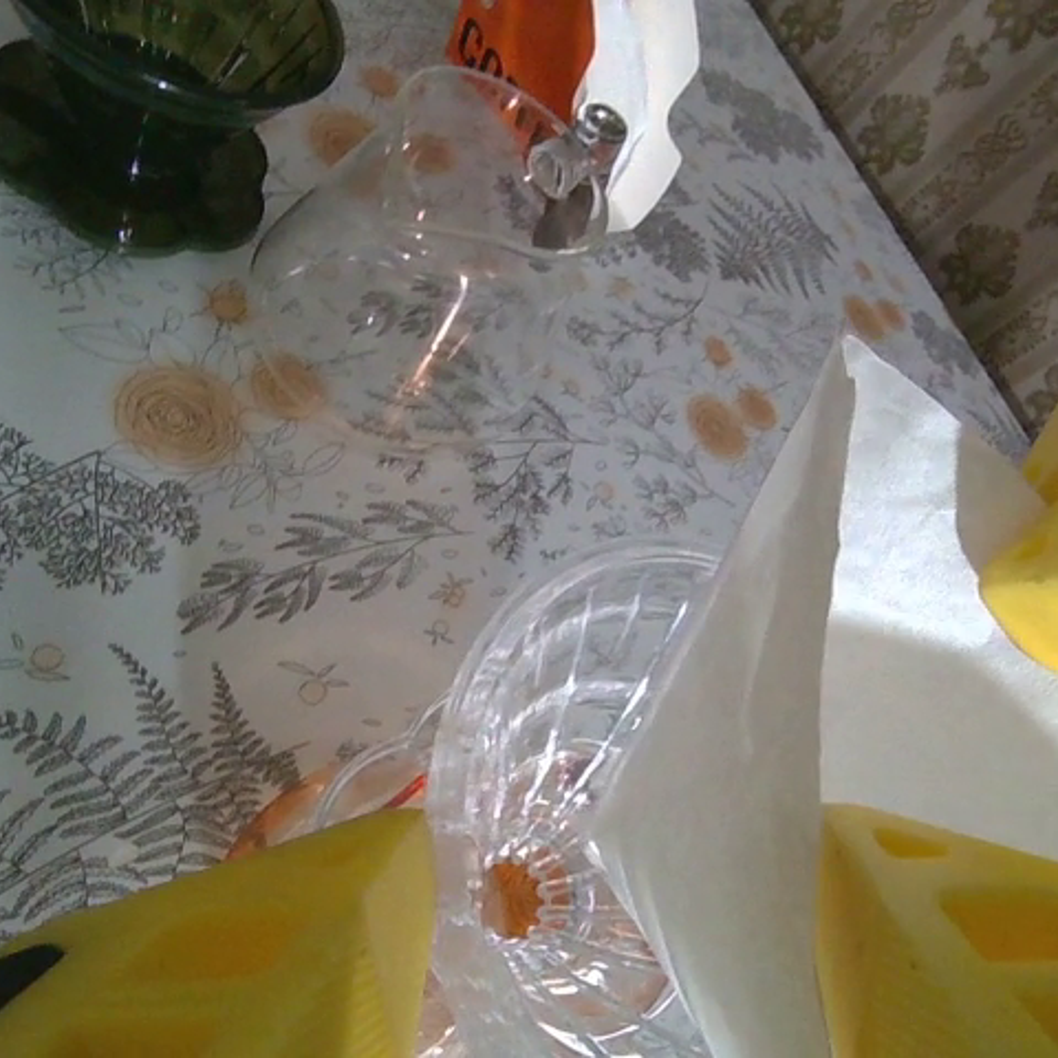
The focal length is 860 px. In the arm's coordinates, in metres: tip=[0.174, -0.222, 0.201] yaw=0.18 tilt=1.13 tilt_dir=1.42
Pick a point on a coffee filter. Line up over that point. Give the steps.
Coffee filter: at (757, 706)
Where the gripper would land: (221, 987)
Error right in the image ≈ 0.009 m
Error up in the image ≈ 0.014 m
Image right, in the arm's axes = (cos(yaw), sin(yaw)) = (cos(0.18), sin(0.18)) = (0.984, 0.179)
Image up, in the arm's axes = (-sin(yaw), cos(yaw)) = (-0.179, 0.984)
Move = error right × image right + error up × image up = 0.009 × (0.984, 0.179) + 0.014 × (-0.179, 0.984) = (0.006, 0.015) m
Target = tip + move = (0.174, -0.222) + (0.006, 0.015) = (0.180, -0.207) m
Length of the move = √(0.006² + 0.015²) = 0.016 m
Already lined up (within 0.02 m)? 0.016 < 0.02, so yes
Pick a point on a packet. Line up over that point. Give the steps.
Packet: at (554, 54)
Where the gripper would land: (221, 987)
Error right in the image ≈ 0.046 m
Error up in the image ≈ 0.388 m
Image right, in the arm's axes = (cos(yaw), sin(yaw)) = (cos(0.18), sin(0.18)) = (0.984, 0.179)
Image up, in the arm's axes = (-sin(yaw), cos(yaw)) = (-0.179, 0.984)
Move = error right × image right + error up × image up = 0.046 × (0.984, 0.179) + 0.388 × (-0.179, 0.984) = (-0.024, 0.390) m
Target = tip + move = (0.174, -0.222) + (-0.024, 0.390) = (0.150, 0.168) m
Length of the move = √((-0.024)² + 0.390²) = 0.391 m
Already lined up (within 0.02 m)? 0.391 ≥ 0.02, so no
